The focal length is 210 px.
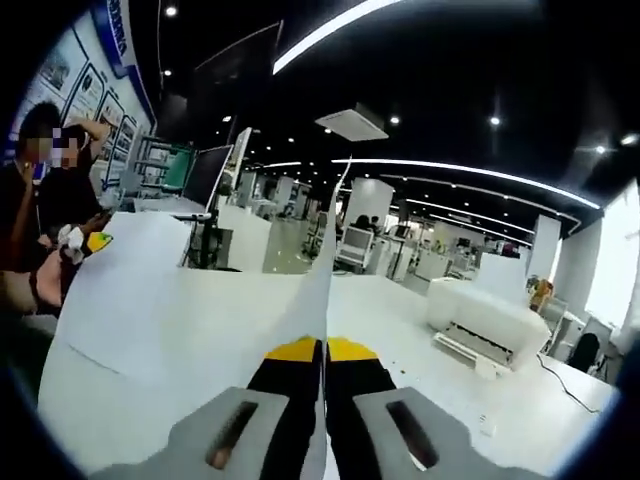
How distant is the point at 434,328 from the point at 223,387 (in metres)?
0.495

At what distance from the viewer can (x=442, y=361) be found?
30.8 cm

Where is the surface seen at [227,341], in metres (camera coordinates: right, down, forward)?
(-0.133, 0.143, 0.256)

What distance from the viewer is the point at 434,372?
0.274 meters

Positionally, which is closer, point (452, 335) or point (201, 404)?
point (201, 404)

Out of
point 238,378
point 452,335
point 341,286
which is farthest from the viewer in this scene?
point 341,286

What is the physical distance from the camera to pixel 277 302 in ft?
1.407

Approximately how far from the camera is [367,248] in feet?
10.020

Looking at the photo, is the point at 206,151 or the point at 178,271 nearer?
the point at 178,271

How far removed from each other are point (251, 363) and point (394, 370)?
21.8cm

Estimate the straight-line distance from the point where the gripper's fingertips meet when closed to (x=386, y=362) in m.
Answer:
0.242

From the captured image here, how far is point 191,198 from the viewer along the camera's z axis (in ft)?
2.192

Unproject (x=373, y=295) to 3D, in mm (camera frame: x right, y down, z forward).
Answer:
(165, 167, 626)

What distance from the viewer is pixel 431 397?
210mm

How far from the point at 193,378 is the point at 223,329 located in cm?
11.5

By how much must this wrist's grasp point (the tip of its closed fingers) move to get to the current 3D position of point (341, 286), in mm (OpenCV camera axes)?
(54, 84, 514)

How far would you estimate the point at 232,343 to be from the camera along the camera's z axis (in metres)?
0.256

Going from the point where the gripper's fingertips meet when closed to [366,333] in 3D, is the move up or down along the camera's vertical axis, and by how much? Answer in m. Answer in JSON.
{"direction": "down", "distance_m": 0.128}

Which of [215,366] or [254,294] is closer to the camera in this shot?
[215,366]

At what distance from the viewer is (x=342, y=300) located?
531mm

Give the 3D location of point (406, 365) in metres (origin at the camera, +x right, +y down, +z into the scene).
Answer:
(0.146, 0.211, 0.292)

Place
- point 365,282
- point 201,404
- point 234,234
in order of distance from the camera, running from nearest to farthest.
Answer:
point 201,404 < point 365,282 < point 234,234

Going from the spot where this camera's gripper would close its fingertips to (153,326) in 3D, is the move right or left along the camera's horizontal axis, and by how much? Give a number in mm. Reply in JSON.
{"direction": "left", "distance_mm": 251}

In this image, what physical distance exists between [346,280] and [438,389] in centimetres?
51.0

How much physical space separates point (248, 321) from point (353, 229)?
9.335 feet

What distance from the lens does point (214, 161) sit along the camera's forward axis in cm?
62.5

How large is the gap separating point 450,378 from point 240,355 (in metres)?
0.343
